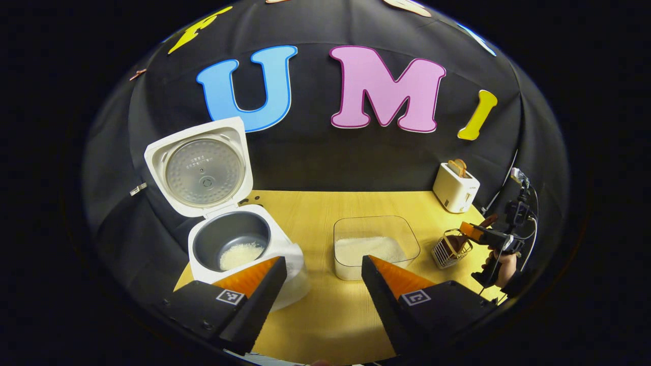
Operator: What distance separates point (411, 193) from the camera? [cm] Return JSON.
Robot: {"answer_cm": 69.9}
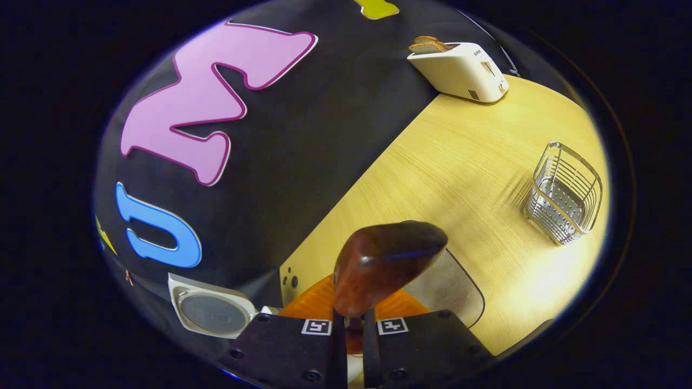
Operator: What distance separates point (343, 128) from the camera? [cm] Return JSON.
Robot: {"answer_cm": 34.2}
